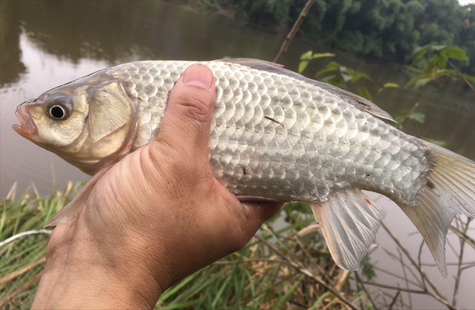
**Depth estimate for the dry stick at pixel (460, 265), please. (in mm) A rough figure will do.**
298

